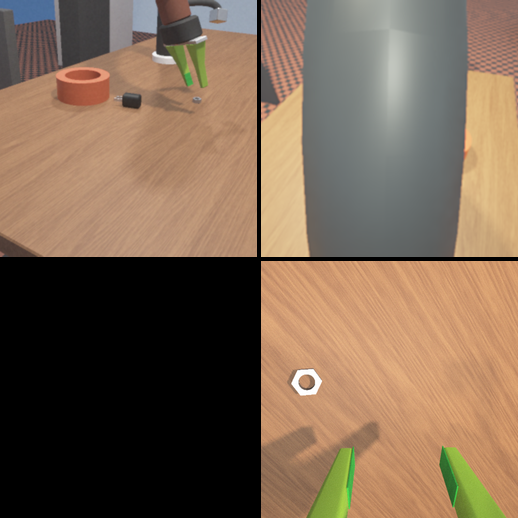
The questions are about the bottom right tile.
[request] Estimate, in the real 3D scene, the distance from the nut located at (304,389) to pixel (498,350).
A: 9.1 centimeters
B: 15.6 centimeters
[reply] B
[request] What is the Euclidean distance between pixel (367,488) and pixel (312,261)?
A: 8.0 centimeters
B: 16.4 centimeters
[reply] B
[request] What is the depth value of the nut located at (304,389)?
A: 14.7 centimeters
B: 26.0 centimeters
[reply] A
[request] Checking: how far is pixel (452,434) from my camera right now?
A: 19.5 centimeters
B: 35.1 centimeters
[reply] A
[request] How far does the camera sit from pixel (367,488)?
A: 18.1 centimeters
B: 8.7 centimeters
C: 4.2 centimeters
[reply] A
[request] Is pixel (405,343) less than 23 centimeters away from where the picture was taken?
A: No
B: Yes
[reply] B
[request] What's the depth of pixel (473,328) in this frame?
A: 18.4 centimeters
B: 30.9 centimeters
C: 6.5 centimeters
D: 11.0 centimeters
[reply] A
